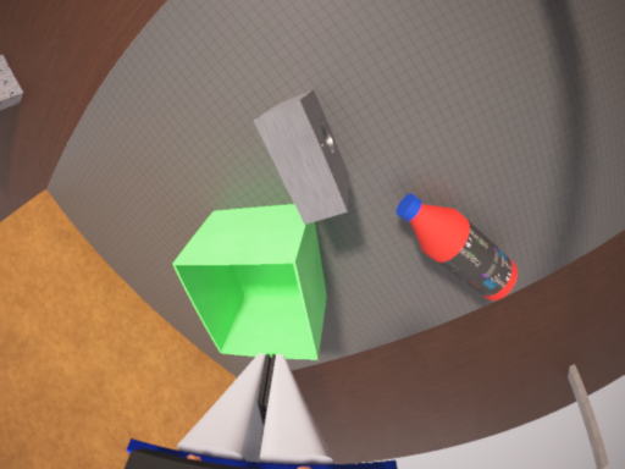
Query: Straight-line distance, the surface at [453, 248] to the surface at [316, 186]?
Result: 6.8 in
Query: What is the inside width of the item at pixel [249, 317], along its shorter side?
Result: 5.4 in
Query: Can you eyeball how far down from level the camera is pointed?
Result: 56 deg
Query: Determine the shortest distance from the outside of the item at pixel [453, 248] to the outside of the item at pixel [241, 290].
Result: 4.1 in
